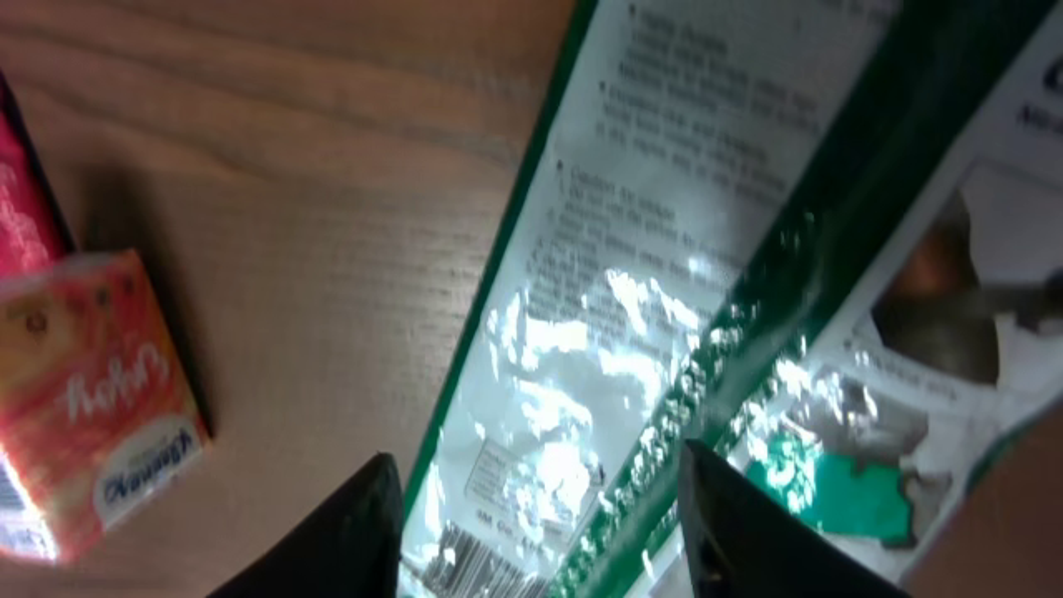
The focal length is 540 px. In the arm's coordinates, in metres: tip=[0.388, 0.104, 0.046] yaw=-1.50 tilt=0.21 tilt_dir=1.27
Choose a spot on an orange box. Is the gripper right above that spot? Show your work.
Orange box: pixel (102, 422)
Going straight down, the gripper lands at: (562, 373)
Error right in the image: about -0.127 m
Error up in the image: about -0.019 m
Image right, in the arm's axes = (cos(yaw), sin(yaw)) = (cos(-1.50), sin(-1.50)) = (0.071, -0.997)
Image up, in the arm's axes = (-sin(yaw), cos(yaw)) = (0.997, 0.071)
Move = error right * image right + error up * image up = -0.127 * (0.071, -0.997) + (-0.019) * (0.997, 0.071) = (-0.028, 0.125) m
Target = tip + move = (0.388, 0.104) + (-0.028, 0.125) = (0.360, 0.229) m
Length of the move = sqrt((-0.028)^2 + 0.125^2) = 0.128 m
Lined up (within 0.02 m)? 0.128 >= 0.02, so no
